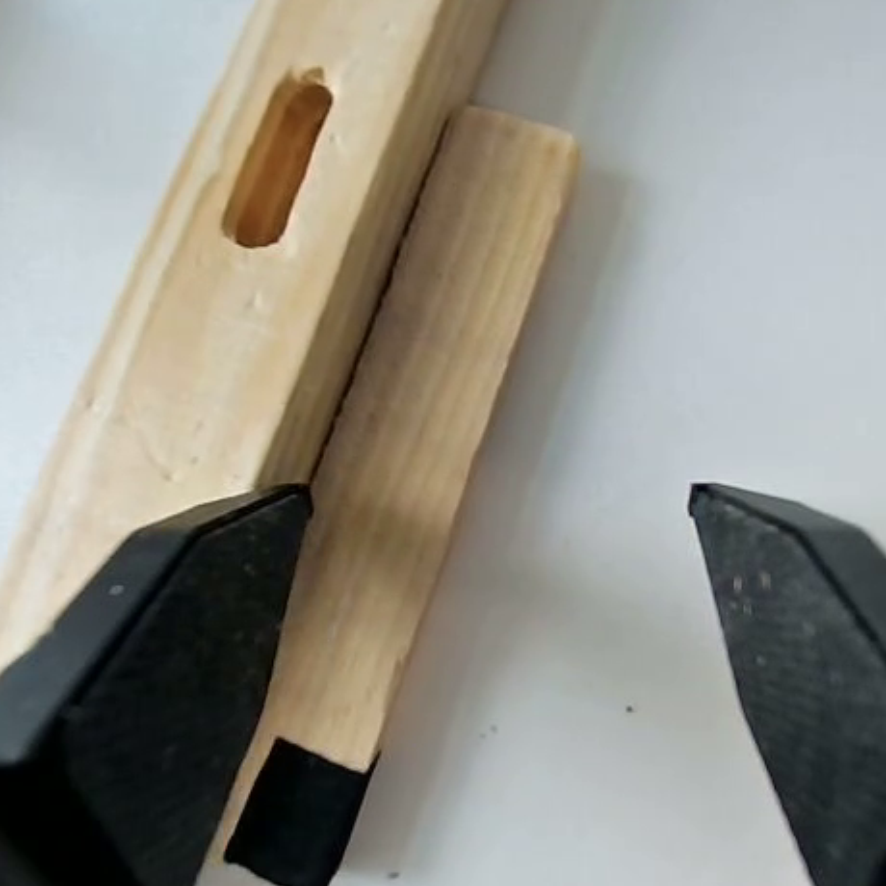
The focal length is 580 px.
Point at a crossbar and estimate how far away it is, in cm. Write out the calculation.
Location: (432, 415)
Opposite edges: (316, 473), (453, 519)
Size in the image = √((453 − 316)² + (519 − 473)²) = 145 px
Real size ≈ 2.7 cm
Distance from the camera = focal length × real size ÷ size in the image = 580 × 2.7 ÷ 145 = 10.8 cm
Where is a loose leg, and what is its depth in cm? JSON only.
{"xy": [420, 378], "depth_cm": 10.9}
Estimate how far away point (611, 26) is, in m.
0.124
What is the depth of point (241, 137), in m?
0.100
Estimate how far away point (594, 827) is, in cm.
10.2
